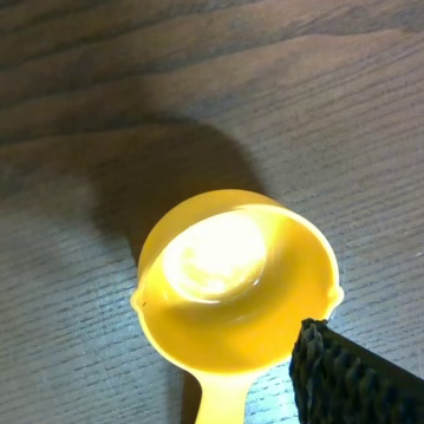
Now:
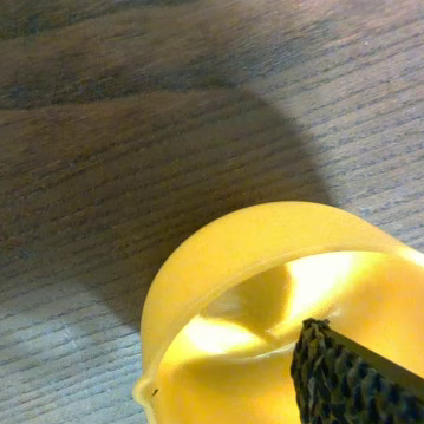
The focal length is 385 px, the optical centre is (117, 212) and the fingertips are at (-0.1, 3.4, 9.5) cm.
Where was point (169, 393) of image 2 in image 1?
[157, 311]
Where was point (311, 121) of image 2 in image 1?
[249, 142]
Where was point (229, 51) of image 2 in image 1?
[193, 100]
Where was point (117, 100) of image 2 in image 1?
[123, 130]
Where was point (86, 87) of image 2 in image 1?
[105, 122]
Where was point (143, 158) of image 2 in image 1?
[140, 166]
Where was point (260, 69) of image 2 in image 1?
[213, 110]
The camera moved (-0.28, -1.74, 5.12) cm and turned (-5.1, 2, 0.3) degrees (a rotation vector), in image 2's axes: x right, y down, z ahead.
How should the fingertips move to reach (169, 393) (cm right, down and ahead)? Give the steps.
In image 1: (157, 311)
Lens distortion: small
With the camera's turn undone = (157, 311) rotated by (5.1, -2, -0.3) degrees = (143, 275)
Parallax in y = 275 − 393 = -118 px
Pixels from centre = 275 − 212 = 63 px
Depth = (focal length × move down − pixels from centre × move ahead) / parallax = (385 × (-1.74) − 63 × 5.12) / (-118) = (-669.9 − 322.56) / (-118) = -992.46 / (-118) = 8.4 cm
Right of the camera = (x − centre x) × depth / focal length = (169 − 117) × 8.4 / 385 = 1.1 cm
Down from the camera = (y − centre y) × depth / focal length = (393 − 212) × 8.4 / 385 = 3.9 cm
From the fingertips = (right, down, depth) − fingertips = (1.1, 3.9, 8.4) − (-0.1, 3.4, 9.5) = (1.2, 0.5, -1.1) cm
If I closed now, would that point be between the fingertips? yes
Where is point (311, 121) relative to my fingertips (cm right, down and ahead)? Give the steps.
In image 1: (249, 142)
Lens distortion: small
With the camera's turn undone = (249, 142) rotated by (5.1, -2, -0.3) degrees = (236, 106)
Parallax in x = 236 − 311 = -75 px
Pixels from centre = 236 − 117 = 119 px
Depth = (focal length × move right − pixels from centre × move ahead) / parallax = (385 × (-0.28) − 119 × 5.12) / (-75) = (-107.8 − 609.28) / (-75) = -717.08 / (-75) = 9.6 cm
Right of the camera = (x − centre x) × depth / focal length = (311 − 117) × 9.6 / 385 = 4.8 cm
Down from the camera = (y − centre y) × depth / focal length = (121 − 212) × 9.6 / 385 = -2.3 cm
From the fingertips = (right, down, depth) − fingertips = (4.8, -2.3, 9.6) − (-0.1, 3.4, 9.5) = (4.9, -5.7, 0.1) cm
If I closed now, would that point be between the fingertips? no
